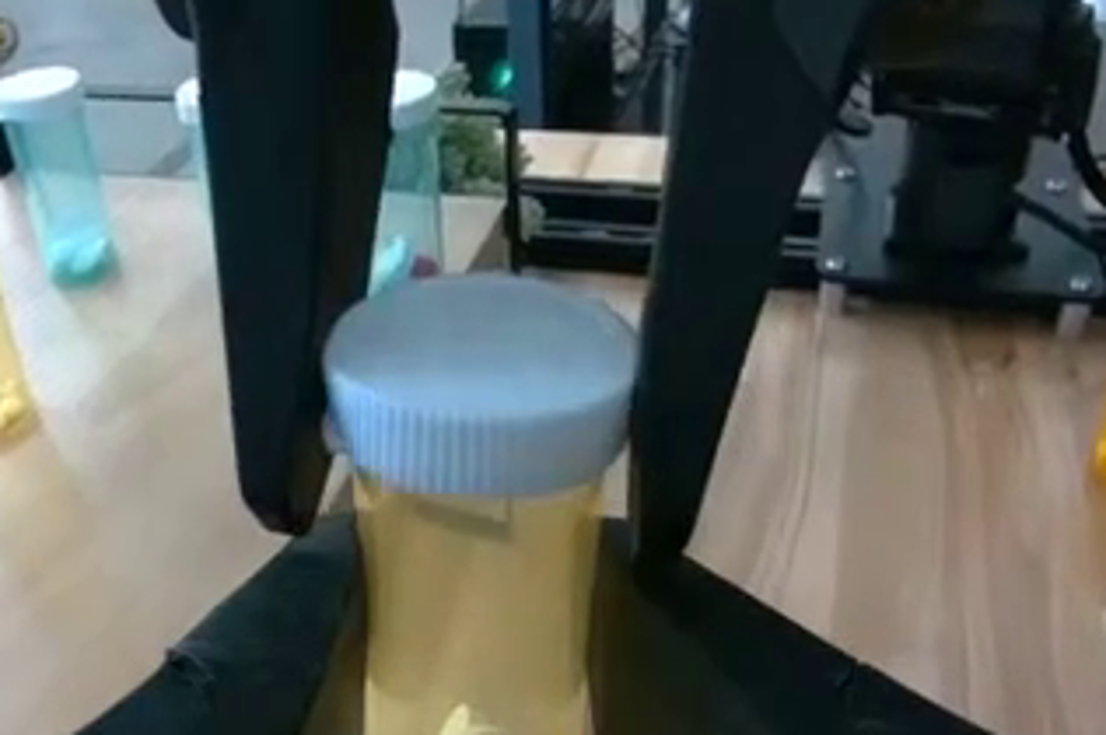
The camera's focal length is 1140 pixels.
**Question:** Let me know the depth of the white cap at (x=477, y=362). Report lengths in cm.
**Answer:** Around 9.1 cm.

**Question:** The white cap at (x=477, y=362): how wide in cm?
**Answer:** The white cap at (x=477, y=362): about 2.4 cm.

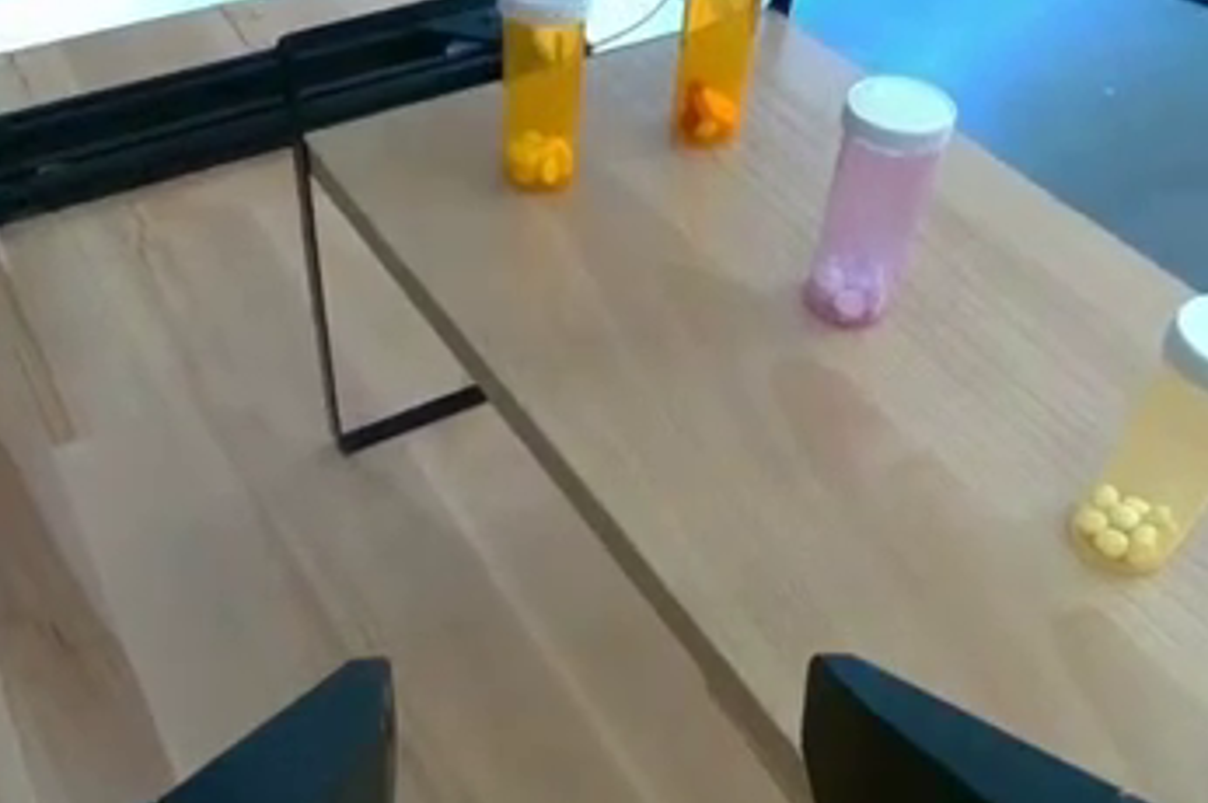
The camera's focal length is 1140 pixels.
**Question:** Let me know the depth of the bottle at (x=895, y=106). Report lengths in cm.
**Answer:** Around 27.2 cm.

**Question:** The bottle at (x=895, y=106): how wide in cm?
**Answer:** The bottle at (x=895, y=106): about 2.3 cm.

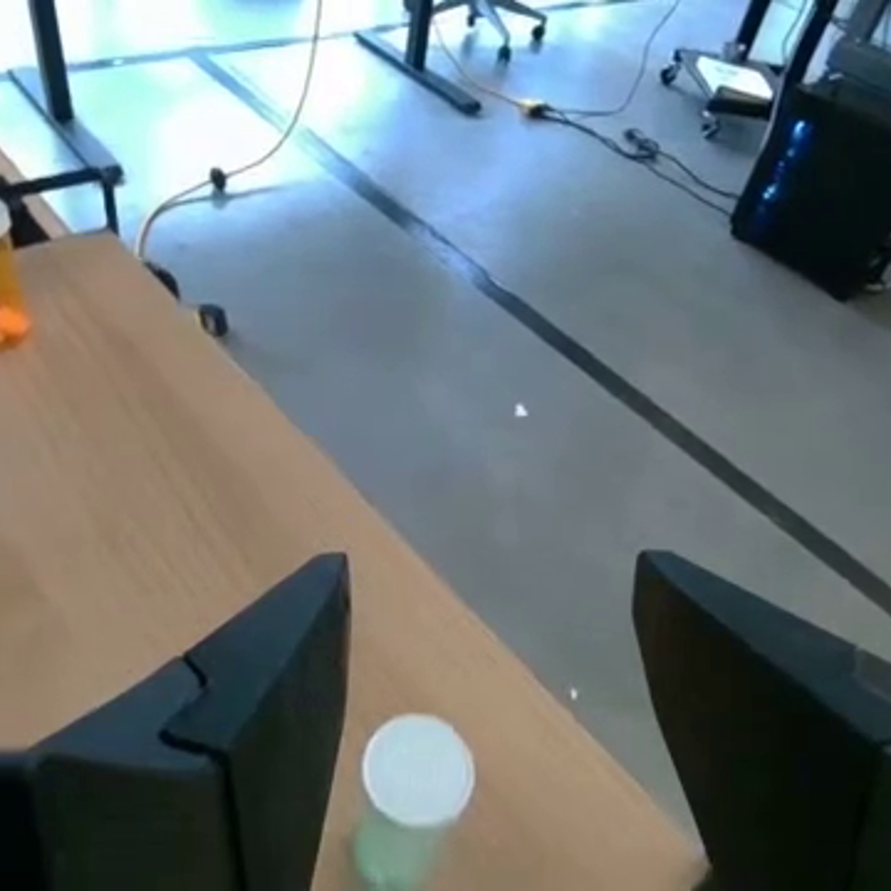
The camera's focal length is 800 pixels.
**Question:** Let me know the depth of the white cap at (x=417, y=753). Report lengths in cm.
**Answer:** Around 18.6 cm.

